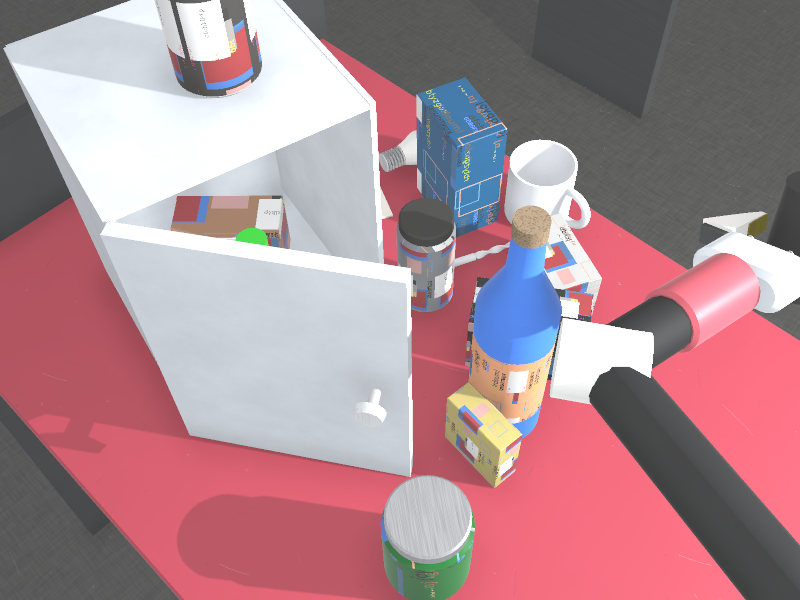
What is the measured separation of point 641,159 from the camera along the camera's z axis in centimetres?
216.0

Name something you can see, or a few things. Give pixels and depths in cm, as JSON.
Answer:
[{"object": "mug", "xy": [544, 171], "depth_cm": 108.8}, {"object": "box", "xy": [460, 153], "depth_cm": 95.4}]

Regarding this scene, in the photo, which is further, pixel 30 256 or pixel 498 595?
pixel 30 256

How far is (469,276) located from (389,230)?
119mm

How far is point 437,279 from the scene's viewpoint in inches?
37.47

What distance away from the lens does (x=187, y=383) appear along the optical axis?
821 mm

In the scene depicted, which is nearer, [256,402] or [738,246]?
[738,246]

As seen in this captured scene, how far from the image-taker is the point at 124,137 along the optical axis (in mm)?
716

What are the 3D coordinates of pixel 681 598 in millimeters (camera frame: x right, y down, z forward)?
(258, 274, 810)

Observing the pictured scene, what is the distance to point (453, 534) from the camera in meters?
0.732

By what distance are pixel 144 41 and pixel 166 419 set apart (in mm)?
383

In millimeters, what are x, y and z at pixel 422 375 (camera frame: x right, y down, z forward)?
(24, 82, 955)

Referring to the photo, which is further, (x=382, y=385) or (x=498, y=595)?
(x=498, y=595)

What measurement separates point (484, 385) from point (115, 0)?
7.173 ft

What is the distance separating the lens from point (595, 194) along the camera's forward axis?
209.4cm

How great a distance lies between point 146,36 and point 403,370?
38.0 centimetres

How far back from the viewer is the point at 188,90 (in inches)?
29.10

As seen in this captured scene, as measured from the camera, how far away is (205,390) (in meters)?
0.824
